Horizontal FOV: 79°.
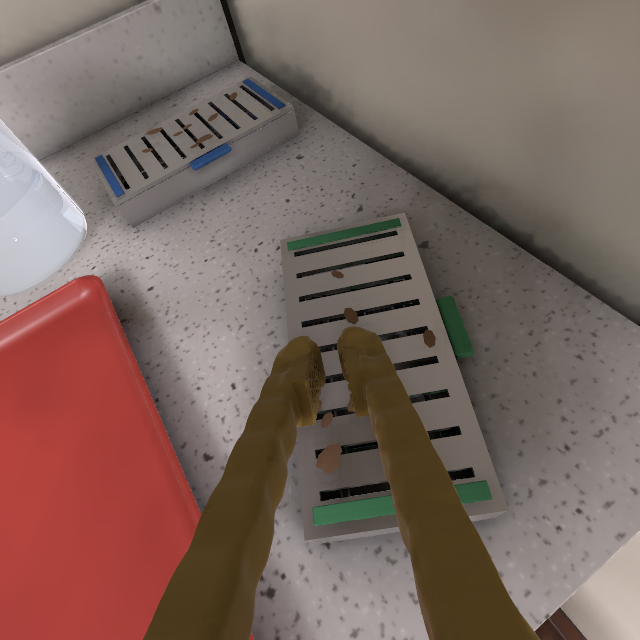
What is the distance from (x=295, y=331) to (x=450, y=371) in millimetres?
91

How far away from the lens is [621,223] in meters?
0.218

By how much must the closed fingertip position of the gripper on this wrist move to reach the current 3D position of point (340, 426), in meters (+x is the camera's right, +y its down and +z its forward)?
(0.006, 0.037, 0.027)

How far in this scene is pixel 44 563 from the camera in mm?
215

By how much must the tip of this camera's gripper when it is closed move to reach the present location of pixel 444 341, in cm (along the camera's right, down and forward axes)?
(6.4, -0.6, 4.2)

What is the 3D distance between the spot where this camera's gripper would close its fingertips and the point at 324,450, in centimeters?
5.2

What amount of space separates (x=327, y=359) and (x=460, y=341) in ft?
0.242

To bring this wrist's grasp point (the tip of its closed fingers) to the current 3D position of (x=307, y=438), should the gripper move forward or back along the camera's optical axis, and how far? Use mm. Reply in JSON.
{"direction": "forward", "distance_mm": 27}

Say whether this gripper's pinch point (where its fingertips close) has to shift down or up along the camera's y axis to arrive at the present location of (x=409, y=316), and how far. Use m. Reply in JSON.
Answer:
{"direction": "up", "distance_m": 0.020}

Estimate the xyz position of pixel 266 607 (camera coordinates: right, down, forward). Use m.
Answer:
(-0.026, 0.140, 0.189)

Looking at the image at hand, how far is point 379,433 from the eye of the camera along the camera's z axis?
0.332 feet

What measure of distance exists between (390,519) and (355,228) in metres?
0.181

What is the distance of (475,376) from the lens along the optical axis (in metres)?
0.232

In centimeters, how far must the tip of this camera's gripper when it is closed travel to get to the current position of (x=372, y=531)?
8.0

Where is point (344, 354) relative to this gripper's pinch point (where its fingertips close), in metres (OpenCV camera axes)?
(0.005, -0.004, -0.021)

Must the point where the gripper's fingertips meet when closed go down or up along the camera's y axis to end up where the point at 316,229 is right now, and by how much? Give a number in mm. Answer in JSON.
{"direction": "up", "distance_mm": 93}

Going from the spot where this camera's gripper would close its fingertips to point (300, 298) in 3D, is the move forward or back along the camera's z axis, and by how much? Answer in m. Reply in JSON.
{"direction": "forward", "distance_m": 0.079}

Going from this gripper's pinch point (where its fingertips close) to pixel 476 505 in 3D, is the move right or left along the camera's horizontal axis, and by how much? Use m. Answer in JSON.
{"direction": "right", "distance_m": 0.063}

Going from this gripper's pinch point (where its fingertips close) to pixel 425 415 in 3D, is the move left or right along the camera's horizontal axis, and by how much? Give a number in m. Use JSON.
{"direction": "right", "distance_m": 0.048}

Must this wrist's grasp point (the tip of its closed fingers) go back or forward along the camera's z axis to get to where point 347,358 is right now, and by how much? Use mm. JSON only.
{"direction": "back", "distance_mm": 25}
